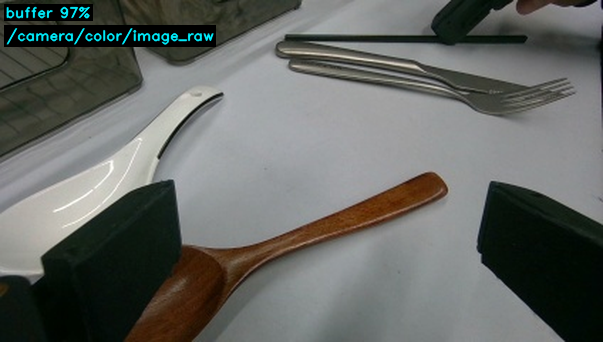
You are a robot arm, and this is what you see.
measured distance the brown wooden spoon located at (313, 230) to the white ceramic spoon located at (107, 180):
93 mm
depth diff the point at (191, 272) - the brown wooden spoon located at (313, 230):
-23 mm
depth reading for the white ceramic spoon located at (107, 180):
135 mm
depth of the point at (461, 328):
125 mm
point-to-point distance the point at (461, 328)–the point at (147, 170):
151 mm
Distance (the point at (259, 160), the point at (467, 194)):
116 mm
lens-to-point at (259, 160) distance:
167 mm
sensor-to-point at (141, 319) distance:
90 mm
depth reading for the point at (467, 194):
171 mm
